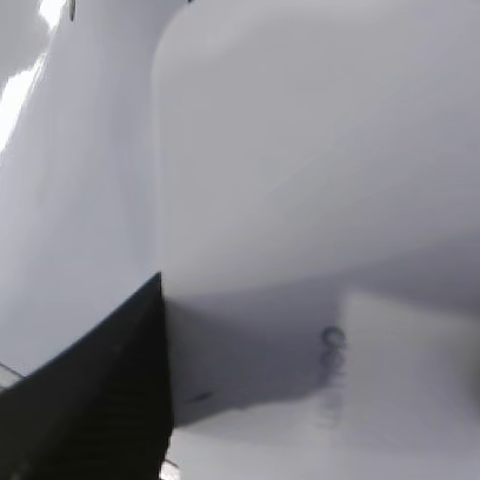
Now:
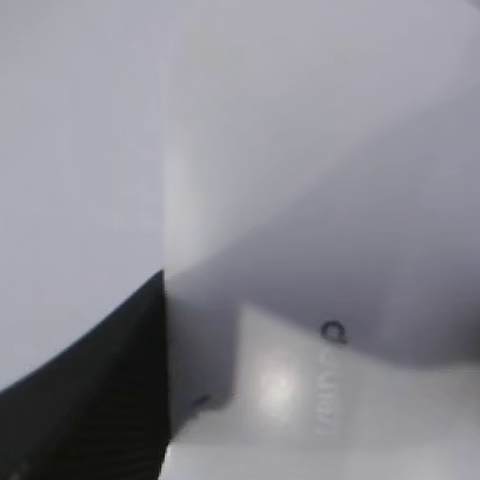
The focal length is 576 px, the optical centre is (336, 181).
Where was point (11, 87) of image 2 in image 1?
out of view
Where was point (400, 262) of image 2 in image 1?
out of view
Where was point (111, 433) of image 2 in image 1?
on the gripper
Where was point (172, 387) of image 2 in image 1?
on the gripper
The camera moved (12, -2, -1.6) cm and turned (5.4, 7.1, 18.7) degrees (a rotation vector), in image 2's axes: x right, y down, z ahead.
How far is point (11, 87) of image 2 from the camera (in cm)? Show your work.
In image 1: out of view, so can't triangulate
Depth by eye ~ 23.1 cm
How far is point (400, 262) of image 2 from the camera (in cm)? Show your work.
In image 1: out of view, so can't triangulate
Depth by eye ~ 10.6 cm
